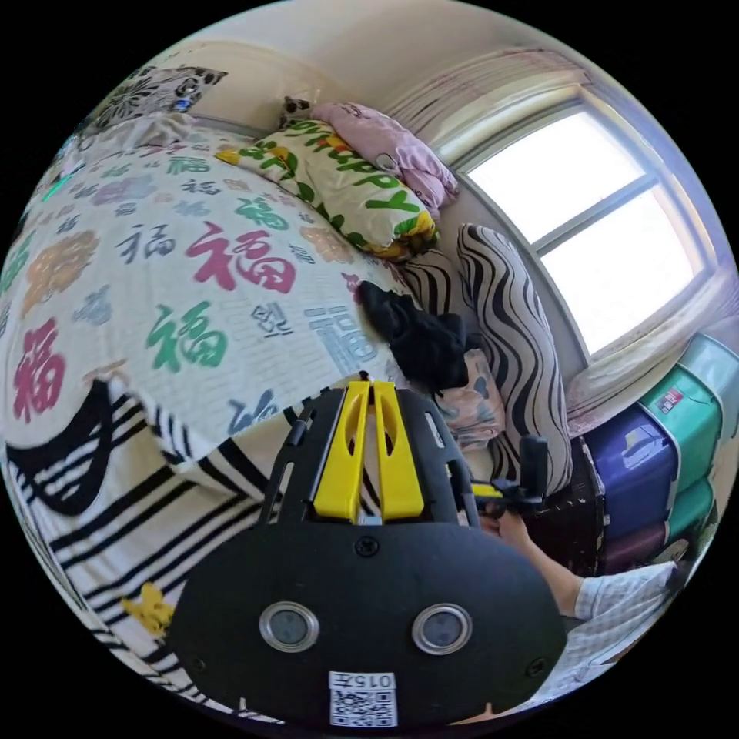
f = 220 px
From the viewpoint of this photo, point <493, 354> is 67.4 cm away.
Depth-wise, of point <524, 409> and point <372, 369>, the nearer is point <372, 369>.
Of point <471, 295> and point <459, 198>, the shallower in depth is point <471, 295>.
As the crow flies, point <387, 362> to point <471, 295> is 52.5 cm.
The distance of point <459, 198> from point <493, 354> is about 99.2 cm.
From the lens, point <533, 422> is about 54.9 cm away.
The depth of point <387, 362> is 52.3 cm.
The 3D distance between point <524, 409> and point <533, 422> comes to 5.2 cm.
